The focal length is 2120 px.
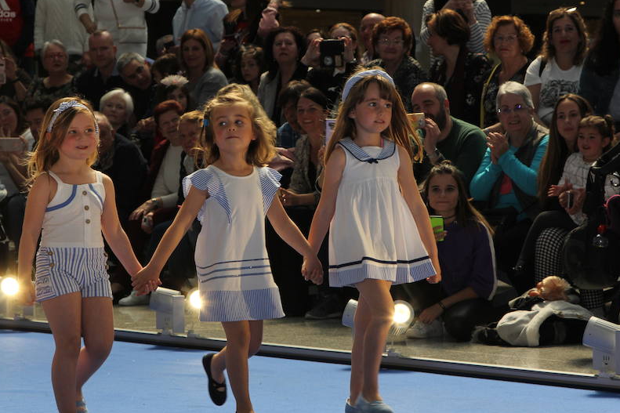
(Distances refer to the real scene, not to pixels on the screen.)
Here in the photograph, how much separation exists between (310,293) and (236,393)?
6.07 m

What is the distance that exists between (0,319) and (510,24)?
13.2ft

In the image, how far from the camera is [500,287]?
12.3 meters

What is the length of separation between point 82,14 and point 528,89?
272 inches

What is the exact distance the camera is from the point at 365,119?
850 centimetres

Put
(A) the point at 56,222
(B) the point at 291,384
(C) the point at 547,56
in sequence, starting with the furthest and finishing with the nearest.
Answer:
(C) the point at 547,56
(B) the point at 291,384
(A) the point at 56,222

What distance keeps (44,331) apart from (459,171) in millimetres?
2715

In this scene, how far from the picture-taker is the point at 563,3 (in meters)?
35.9

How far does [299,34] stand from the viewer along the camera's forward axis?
16285mm

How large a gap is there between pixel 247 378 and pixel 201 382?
5.86 ft

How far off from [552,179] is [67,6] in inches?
368

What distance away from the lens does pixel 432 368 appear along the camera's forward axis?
10.4 m

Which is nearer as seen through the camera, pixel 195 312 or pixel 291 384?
pixel 291 384

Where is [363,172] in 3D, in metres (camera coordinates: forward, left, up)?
(8.45, -0.21, 0.13)

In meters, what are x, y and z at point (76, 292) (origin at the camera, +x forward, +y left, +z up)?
(7.96, 0.88, -0.32)

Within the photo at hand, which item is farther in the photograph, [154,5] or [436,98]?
[154,5]

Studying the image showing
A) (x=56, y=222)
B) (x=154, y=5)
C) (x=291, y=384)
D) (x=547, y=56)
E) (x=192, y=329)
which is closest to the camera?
(x=56, y=222)

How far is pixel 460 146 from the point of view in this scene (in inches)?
541

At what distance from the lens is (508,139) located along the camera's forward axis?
13.5 m

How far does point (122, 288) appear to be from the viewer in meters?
15.4

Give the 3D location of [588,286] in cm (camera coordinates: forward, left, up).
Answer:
(1063, -139, -40)

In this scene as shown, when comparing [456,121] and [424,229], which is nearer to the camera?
[424,229]

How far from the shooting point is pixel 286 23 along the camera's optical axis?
1503 inches
